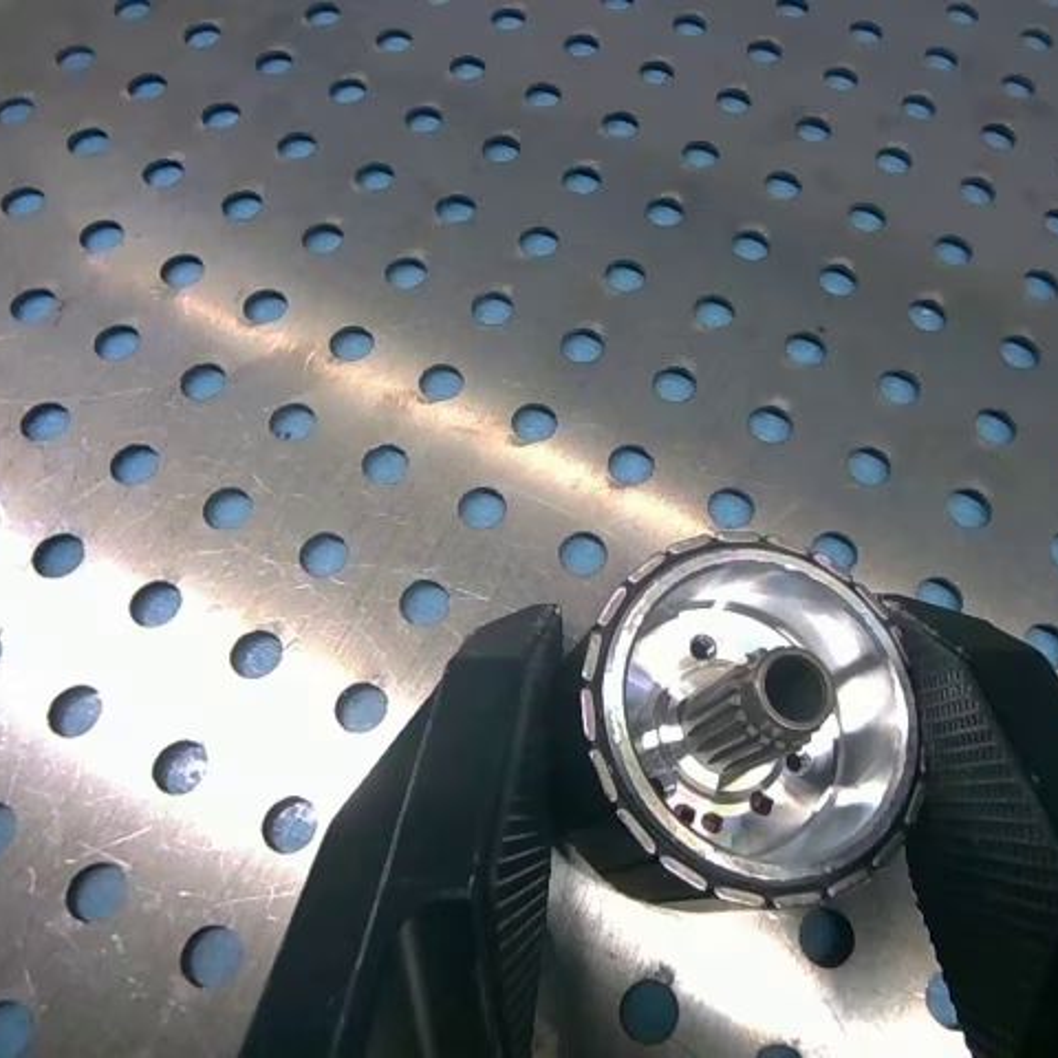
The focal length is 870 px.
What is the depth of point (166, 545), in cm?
11.7
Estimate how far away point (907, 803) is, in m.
0.088
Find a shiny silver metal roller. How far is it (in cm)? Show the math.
Location: (754, 748)
Edge pixels: (742, 901), (759, 542)
Span in the image = √((759 - 742)² + (901 - 542)²) = 359 px
Actual span ≈ 3.7 cm
Distance = focal length × actual span / span in the image = 870 × 3.7 / 359 = 9.0 cm
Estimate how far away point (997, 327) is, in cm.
14.7
